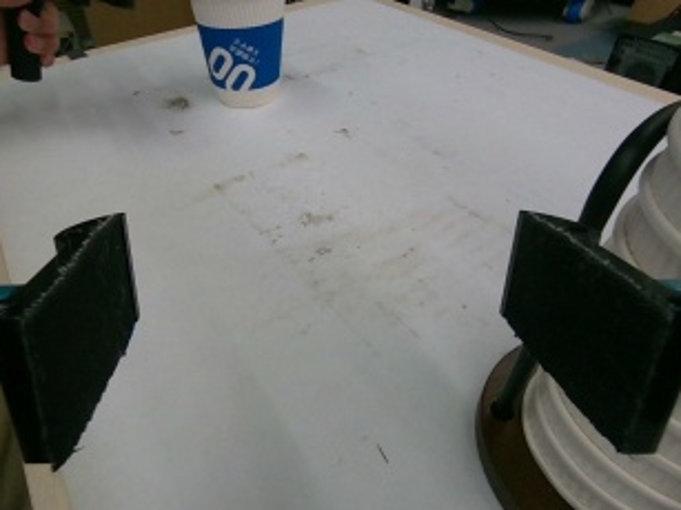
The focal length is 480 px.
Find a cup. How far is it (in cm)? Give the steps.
Location: (240, 25)
Endpoints: (205, 54), (280, 54)
Span in the image = 280 - 205 = 75 px
True span: about 6.2 cm
Depth = focal length * true span / span in the image = 480 * 6.2 / 75 = 39.7 cm
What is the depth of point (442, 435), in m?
0.197
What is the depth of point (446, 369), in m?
0.220
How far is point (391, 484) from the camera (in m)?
0.184
